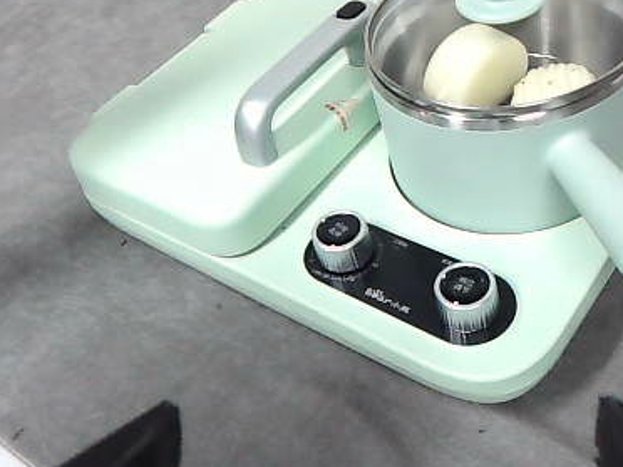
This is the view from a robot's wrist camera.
Question: At what distance from the camera does the point at (283, 382) appear? Measure in millimeters. Digits only.
Answer: 462

Question: Camera distance of the smooth bun near (476, 62)? Measure in millimeters. Digits only.
Answer: 430

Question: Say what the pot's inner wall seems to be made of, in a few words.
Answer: Shiny metal, likely stainless steel

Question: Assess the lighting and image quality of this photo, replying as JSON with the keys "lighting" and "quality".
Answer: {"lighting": "bright, with some washed-out highlights", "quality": "low resolution and slightly soft, but objects are recognizable"}

Question: Tell me which of the point at (238, 141) and the point at (501, 360) is more distant from the lens.
Answer: point at (238, 141)

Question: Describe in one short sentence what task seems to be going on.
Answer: A robot or hand-held gripper seems to be handling a small cooker and a pot with food in it.

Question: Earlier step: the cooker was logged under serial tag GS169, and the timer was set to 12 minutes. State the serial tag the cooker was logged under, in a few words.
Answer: Serial tag GS169

